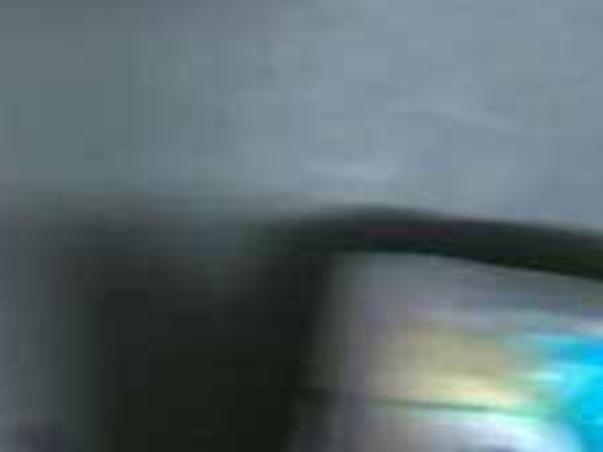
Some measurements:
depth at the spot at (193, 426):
0.101 metres
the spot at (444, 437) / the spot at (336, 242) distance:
0.026 metres
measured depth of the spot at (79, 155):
0.096 metres
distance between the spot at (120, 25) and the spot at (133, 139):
0.012 metres
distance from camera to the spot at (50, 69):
0.094 metres
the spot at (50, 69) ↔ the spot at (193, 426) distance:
0.042 metres
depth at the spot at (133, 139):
0.096 metres
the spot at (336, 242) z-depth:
0.100 metres
